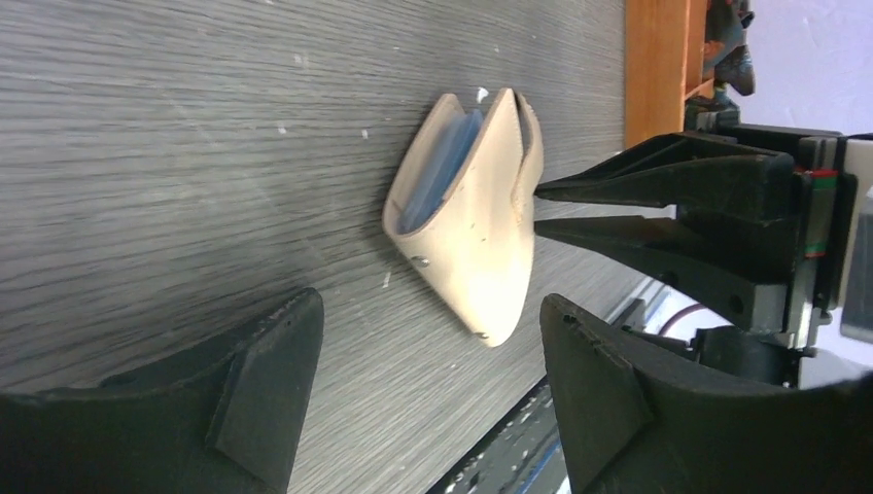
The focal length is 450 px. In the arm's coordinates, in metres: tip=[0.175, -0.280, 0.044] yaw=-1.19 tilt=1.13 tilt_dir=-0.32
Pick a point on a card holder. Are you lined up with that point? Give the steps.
Card holder: at (459, 231)
Spot straight below the gripper: (360, 291)
Error right in the image ~ 0.021 m
Error up in the image ~ 0.023 m
Image right, in the arm's axes = (cos(yaw), sin(yaw)) = (cos(-1.19), sin(-1.19)) = (0.372, -0.928)
Image up, in the arm's axes = (-sin(yaw), cos(yaw)) = (0.928, 0.372)
Move = error right * image right + error up * image up = 0.021 * (0.372, -0.928) + 0.023 * (0.928, 0.372) = (0.029, -0.011) m
Target = tip + move = (0.175, -0.280) + (0.029, -0.011) = (0.204, -0.291) m
Distance to move = sqrt(0.029**2 + (-0.011)**2) = 0.031 m
Lined up (within 0.02 m)? 0.031 >= 0.02, so no
